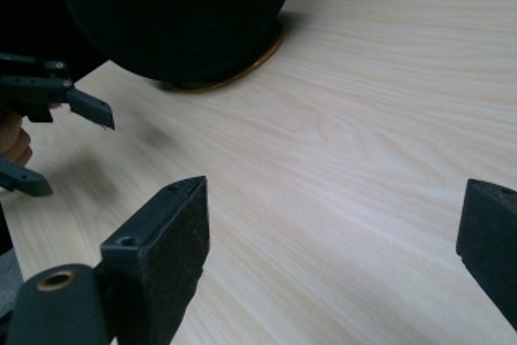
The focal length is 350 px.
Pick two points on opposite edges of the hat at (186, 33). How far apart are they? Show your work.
Real size: about 21.7 cm
Opposite edges: (82, 33), (277, 33)
Size in the image = 277 - 82 = 195 px
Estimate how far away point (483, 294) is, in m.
0.17
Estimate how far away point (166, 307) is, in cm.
7.2
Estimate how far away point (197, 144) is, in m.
0.33
